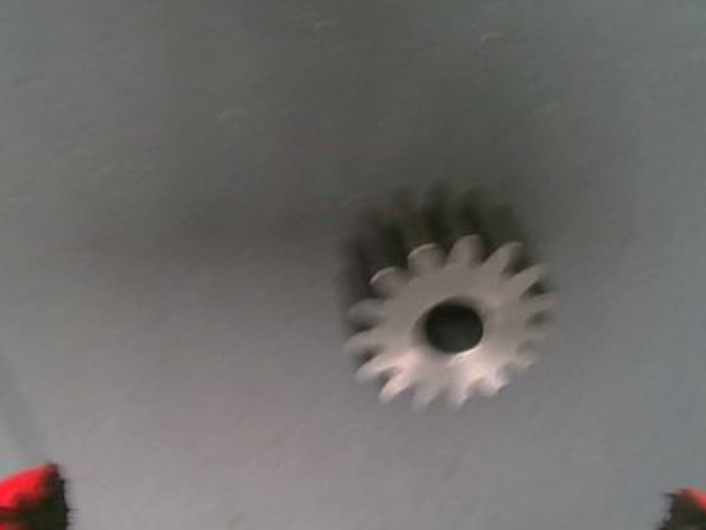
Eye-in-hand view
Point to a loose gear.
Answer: (447, 324)
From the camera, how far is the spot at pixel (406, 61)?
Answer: 15 cm
